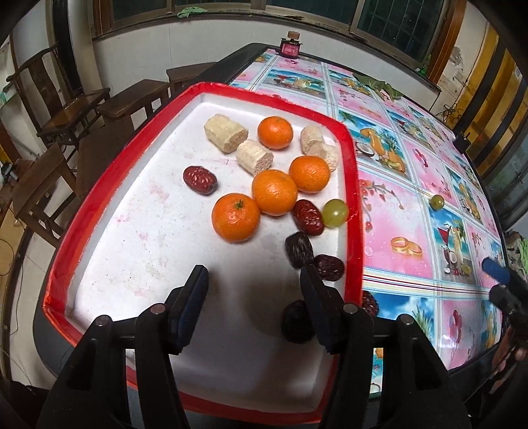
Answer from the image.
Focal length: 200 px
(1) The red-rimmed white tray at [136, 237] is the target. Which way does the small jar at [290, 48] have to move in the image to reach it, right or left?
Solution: Left.
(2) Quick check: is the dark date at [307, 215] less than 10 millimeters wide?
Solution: No.
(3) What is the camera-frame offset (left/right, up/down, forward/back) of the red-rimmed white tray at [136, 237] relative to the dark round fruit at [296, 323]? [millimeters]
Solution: Left 116 millimeters; up 49 millimeters; forward 28 millimeters.
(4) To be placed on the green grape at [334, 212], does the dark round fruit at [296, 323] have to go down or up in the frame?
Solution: Up.
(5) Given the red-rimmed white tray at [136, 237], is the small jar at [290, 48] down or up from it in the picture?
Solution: Up.
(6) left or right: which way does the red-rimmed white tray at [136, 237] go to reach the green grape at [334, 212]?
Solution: Right.
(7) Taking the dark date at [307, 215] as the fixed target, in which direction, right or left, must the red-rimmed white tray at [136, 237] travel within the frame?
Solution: Right.
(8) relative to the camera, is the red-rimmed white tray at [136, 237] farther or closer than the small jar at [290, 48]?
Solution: Closer.
